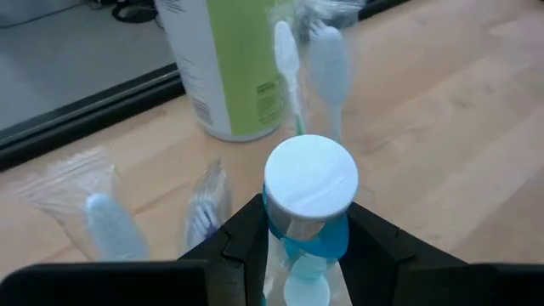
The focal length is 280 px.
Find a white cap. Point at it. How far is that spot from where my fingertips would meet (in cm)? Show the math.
Where the fingertips would meet: at (299, 204), depth ≈ 11.0 cm
White cap: at (310, 168), depth ≈ 7.7 cm
Forward = object depth − fingertip depth = 7.7 − 11.0 = -3.3 cm
Right of the fingertips ≈ 0.0 cm
Down from the fingertips ≈ -1.5 cm
Distance = √(forward² + right² + down²) = √((-3.3)² + 0.0² + (-1.5)²) = 3.6 cm
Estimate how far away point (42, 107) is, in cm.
149.9
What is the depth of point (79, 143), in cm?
29.6
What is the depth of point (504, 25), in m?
0.412
